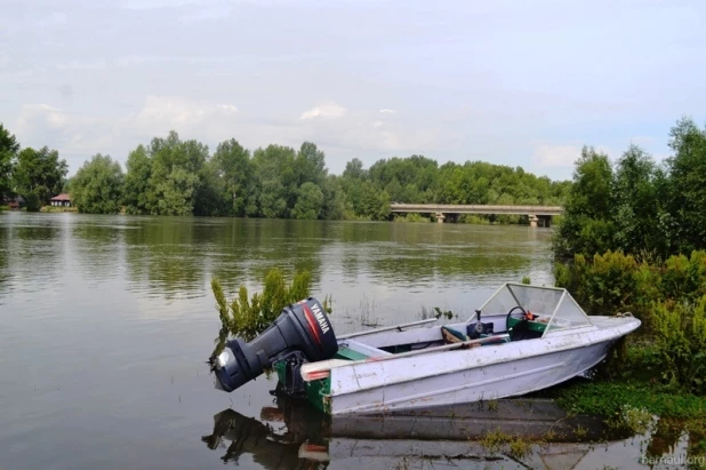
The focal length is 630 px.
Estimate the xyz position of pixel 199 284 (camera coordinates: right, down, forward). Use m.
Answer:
(-5.40, 1.73, 22.16)

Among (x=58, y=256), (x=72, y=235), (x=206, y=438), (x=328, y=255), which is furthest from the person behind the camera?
(x=72, y=235)

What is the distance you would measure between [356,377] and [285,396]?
1.85 metres

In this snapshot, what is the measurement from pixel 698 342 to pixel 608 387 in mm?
1522

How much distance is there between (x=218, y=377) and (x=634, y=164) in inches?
1110

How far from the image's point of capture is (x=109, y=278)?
23.2 meters

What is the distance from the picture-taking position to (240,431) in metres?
8.58

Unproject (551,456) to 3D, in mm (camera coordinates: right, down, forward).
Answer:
(2439, 2727, 7762)

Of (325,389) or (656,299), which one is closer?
(325,389)

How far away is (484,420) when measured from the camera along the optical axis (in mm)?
8898

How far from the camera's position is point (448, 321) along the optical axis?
16.6m

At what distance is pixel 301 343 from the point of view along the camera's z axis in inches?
352

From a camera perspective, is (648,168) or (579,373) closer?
(579,373)

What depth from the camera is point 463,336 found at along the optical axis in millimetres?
11180

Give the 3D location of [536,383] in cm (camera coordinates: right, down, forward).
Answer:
(289, 234, 995)

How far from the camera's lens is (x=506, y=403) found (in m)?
9.56

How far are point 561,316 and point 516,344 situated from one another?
163 cm

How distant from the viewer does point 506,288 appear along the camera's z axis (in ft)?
39.7

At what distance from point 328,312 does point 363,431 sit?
848 centimetres

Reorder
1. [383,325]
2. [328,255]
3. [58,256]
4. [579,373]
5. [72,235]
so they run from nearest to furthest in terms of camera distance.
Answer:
[579,373] < [383,325] < [58,256] < [328,255] < [72,235]

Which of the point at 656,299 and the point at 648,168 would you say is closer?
the point at 656,299

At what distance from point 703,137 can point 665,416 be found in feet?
71.9

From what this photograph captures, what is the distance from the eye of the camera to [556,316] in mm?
10875
